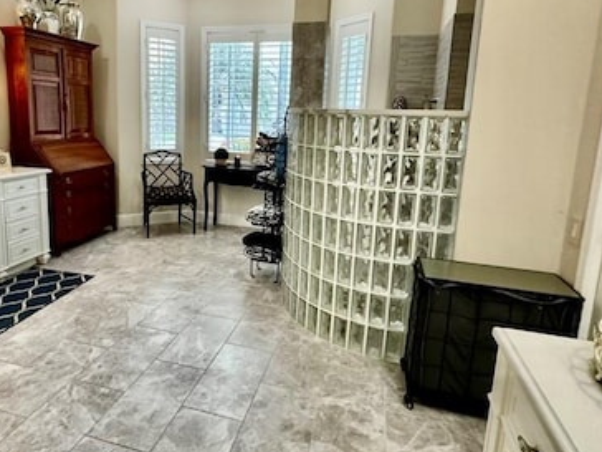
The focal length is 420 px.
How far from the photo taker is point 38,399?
1.96 m

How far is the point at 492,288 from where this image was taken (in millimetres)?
2000

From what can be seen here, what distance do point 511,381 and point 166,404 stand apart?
1.54 meters

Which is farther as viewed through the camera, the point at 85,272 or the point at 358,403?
the point at 85,272

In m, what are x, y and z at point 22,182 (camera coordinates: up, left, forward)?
(0.36, 2.32, 3.19)

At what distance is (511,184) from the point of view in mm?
2175

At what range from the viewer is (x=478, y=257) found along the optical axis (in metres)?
2.29

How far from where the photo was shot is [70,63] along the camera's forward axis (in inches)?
149

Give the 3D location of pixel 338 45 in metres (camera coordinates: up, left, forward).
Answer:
(1.89, -0.35, 4.30)

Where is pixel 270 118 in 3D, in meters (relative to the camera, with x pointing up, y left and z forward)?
(1.24, 0.38, 4.69)

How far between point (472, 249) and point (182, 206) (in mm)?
3579

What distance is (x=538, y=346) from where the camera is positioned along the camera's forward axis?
3.79 ft

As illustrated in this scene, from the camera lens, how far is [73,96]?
3913mm

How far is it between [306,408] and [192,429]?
56 cm

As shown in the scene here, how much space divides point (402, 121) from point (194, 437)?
5.93 feet

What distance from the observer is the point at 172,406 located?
2043 mm

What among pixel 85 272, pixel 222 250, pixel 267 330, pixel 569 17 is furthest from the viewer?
pixel 222 250

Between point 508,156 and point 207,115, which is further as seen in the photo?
point 207,115

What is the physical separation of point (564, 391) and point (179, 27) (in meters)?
4.85

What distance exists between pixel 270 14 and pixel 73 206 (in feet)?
9.53

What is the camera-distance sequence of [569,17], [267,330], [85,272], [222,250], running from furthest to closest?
[222,250], [85,272], [267,330], [569,17]

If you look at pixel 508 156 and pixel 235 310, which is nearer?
pixel 508 156

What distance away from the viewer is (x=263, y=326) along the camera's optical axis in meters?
2.85
